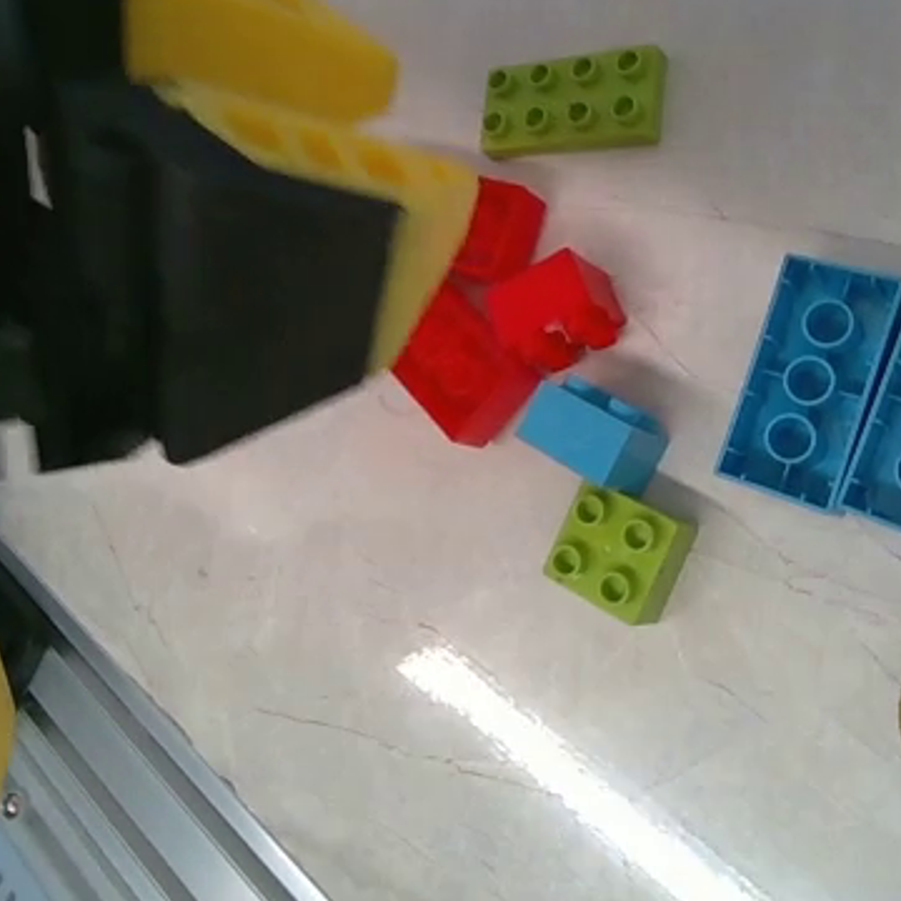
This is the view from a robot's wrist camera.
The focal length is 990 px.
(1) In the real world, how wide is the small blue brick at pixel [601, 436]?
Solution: Approximately 2.3 cm
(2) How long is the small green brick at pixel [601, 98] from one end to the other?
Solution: Approximately 6.3 cm
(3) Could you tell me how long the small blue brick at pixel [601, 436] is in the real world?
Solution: Approximately 4.2 cm
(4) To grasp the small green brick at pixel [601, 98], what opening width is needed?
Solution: Approximately 3.2 cm
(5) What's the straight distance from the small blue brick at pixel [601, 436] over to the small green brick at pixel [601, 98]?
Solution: Approximately 11.8 cm
